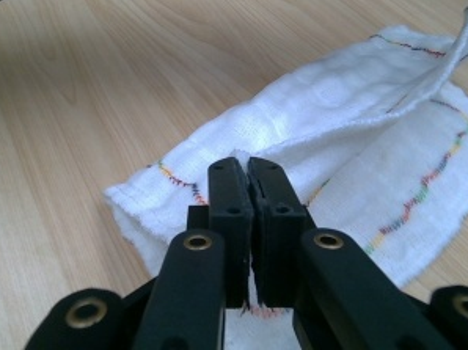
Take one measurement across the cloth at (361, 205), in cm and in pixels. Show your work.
True size ≈ 15.6 cm
Opposite edges: (294, 70), (401, 285)
Size in pixels = √((401 - 294)² + (285 - 70)²) = 240 px
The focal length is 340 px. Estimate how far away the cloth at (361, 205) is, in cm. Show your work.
Distance from the camera = focal length · true size / size in pixels = 340 · 15.6 / 240 = 22.1 cm
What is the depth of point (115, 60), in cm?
25.6
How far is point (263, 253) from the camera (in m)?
0.08
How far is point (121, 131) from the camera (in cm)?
21.9
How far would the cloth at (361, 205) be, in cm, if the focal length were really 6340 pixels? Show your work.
Distance from the camera = focal length · true size / size in pixels = 6340 · 15.6 / 240 = 412.1 cm
